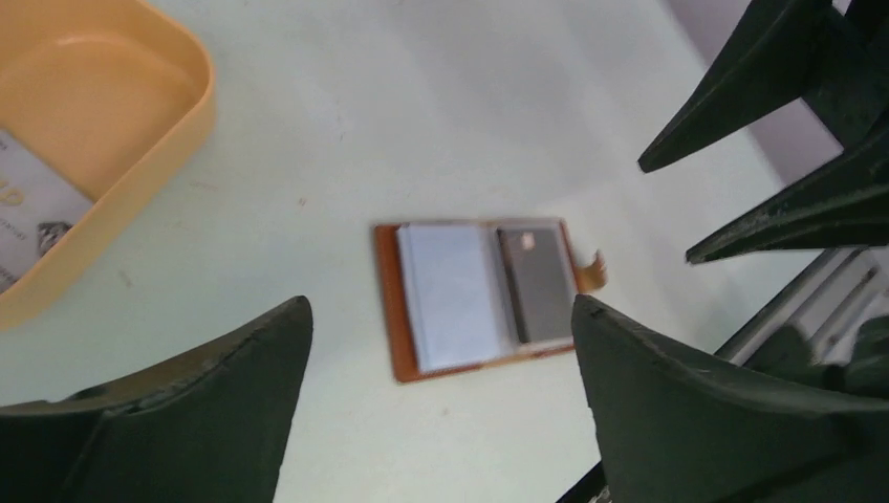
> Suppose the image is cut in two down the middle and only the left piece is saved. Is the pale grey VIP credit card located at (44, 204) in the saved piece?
Yes.
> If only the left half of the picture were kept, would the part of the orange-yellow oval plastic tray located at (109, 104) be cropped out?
No.
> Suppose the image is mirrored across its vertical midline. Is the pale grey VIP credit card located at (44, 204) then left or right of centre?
Right.
